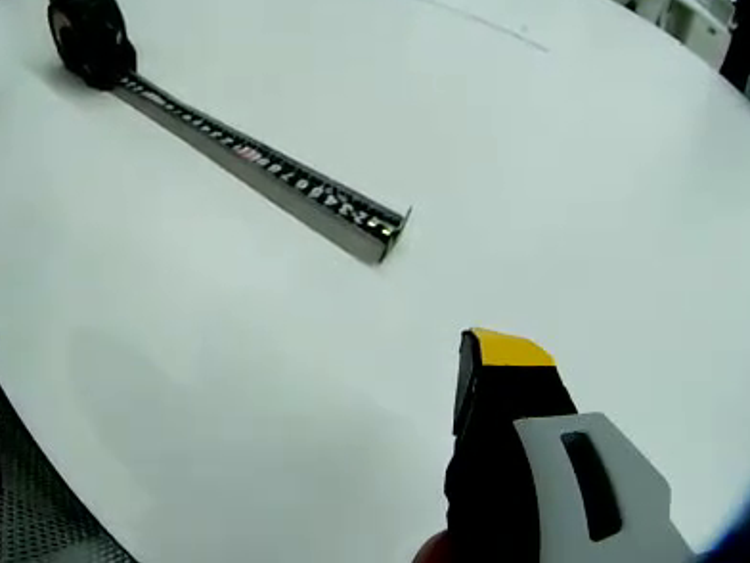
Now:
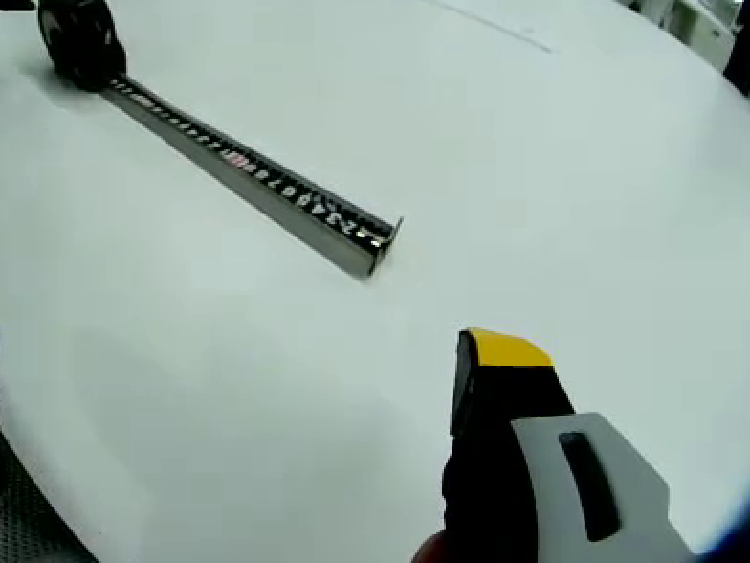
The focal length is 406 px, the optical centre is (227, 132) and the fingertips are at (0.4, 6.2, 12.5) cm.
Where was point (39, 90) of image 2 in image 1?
[48, 88]
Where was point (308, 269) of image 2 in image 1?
[320, 259]
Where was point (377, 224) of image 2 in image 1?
[387, 214]
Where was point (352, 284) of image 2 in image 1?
[364, 272]
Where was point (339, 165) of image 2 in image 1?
[348, 159]
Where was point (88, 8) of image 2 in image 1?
[100, 8]
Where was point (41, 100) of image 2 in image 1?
[50, 97]
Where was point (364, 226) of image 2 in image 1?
[375, 216]
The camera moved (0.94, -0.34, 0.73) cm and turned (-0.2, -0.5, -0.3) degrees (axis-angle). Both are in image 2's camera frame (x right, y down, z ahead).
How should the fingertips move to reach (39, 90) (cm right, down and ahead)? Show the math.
Match in image 1: (48, 88)
Lens distortion: too large to triangulate
Estimated depth ≈ 31.5 cm
Right of the camera ≈ -15.8 cm
Down from the camera ≈ -3.5 cm
Offset = (right, down, depth) − fingertips = (-15.8, -3.5, 31.5) − (0.4, 6.2, 12.5) = (-16.2, -9.7, 19.0) cm
Between the fingers? no
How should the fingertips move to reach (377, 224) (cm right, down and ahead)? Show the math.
Match in image 1: (387, 214)
Lens distortion: small
With the camera's turn undone = (387, 214) rotated by (0.2, 0.5, 0.3) degrees = (391, 214)
Disparity in x = 391 − 377 = 14 px
Pixels from centre = 391 − 227 = 164 px
Depth = (focal length × move right − pixels from centre × move ahead) ÷ disparity = (406 × 0.94 − 164 × 0.73) ÷ 14 = (381.64 − 119.72) ÷ 14 = 261.92 ÷ 14 = 18.7 cm
Right of the camera ≈ 7.4 cm
Down from the camera ≈ 4.5 cm
Offset = (right, down, depth) − fingertips = (7.4, 4.5, 18.7) − (0.4, 6.2, 12.5) = (7.0, -1.7, 6.2) cm
Between the fingers? no
